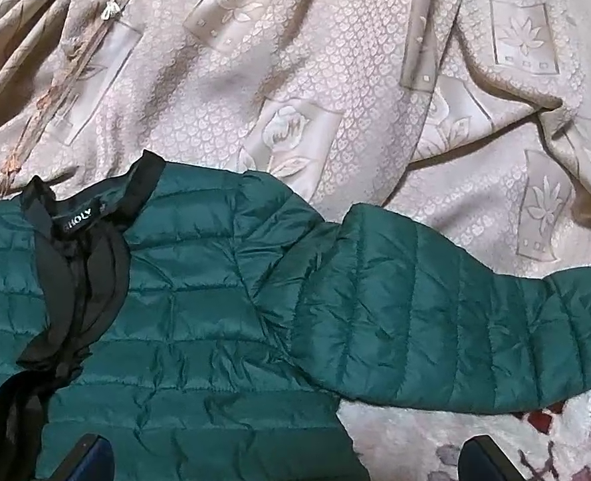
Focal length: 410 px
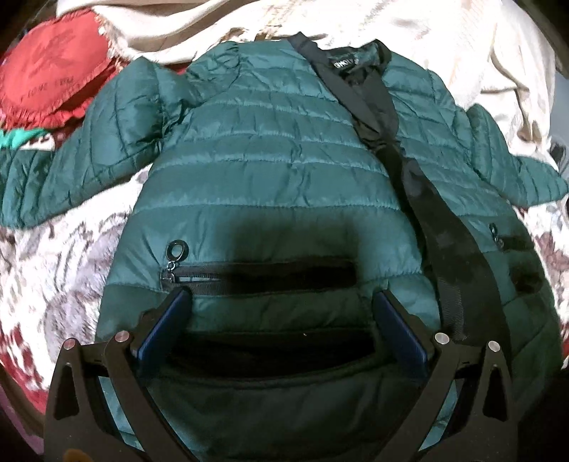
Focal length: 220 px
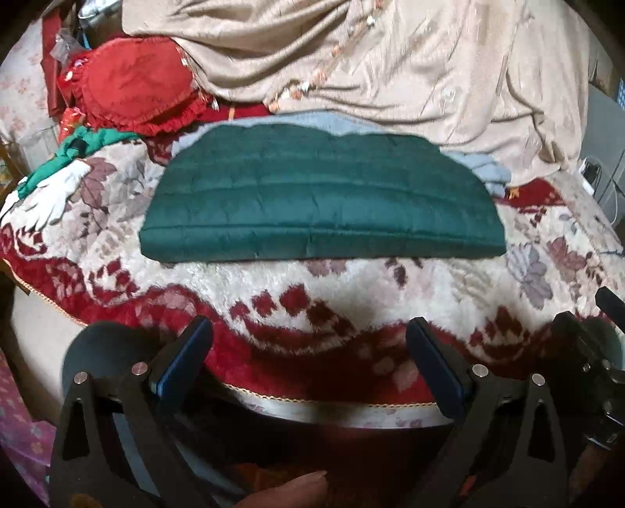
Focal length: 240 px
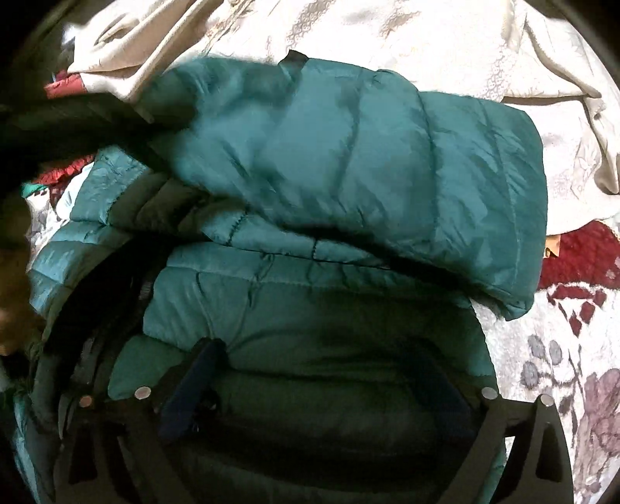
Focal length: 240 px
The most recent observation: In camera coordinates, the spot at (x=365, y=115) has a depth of 11.1 cm.
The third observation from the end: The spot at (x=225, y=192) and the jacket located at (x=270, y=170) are 3.7 cm apart.
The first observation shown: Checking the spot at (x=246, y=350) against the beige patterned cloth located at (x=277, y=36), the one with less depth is the spot at (x=246, y=350).
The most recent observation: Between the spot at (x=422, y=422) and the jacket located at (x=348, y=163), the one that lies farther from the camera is the jacket located at (x=348, y=163).
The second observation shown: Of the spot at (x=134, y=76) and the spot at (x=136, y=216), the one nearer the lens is the spot at (x=136, y=216).
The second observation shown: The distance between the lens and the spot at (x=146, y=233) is 11.6 cm.
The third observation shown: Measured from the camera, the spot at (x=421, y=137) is 41.2 cm away.
